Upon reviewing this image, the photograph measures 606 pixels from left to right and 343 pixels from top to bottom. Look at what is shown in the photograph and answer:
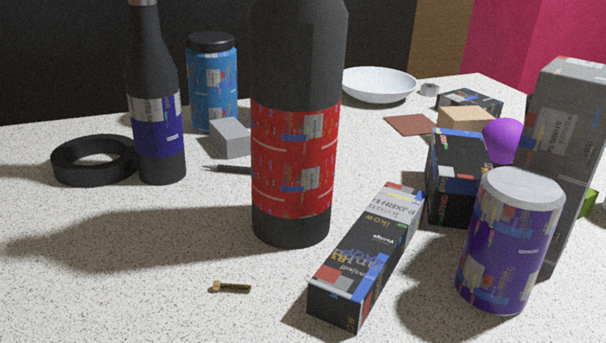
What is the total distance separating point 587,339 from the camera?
16.16 inches

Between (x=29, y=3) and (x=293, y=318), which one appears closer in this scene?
(x=293, y=318)

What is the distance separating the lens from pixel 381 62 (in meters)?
1.275

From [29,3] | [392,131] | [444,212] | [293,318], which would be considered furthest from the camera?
[29,3]

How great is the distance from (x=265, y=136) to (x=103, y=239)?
0.212 meters

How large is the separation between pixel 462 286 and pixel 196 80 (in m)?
0.456

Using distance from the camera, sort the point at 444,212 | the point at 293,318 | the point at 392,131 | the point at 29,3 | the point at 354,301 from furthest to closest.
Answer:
the point at 29,3 → the point at 392,131 → the point at 444,212 → the point at 293,318 → the point at 354,301

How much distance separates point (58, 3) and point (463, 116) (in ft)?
2.547

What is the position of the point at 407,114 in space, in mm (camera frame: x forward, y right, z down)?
(825, 181, -98)

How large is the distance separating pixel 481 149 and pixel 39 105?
34.40 inches

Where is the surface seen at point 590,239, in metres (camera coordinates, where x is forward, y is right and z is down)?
(0.536, 0.324, 0.077)

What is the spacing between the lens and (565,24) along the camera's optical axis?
1682 millimetres

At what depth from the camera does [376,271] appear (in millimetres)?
419

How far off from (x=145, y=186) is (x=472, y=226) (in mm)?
388

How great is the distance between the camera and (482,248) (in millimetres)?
406

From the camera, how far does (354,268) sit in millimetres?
421

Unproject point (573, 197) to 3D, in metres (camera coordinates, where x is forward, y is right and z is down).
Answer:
(0.433, 0.246, 0.024)

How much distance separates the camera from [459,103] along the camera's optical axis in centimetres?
80.8

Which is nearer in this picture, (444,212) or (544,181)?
(544,181)

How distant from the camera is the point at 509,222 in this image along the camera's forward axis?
0.380m

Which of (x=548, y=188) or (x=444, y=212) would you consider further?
(x=444, y=212)

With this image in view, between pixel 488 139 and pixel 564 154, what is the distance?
23.8 cm

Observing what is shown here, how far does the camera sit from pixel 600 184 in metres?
0.646
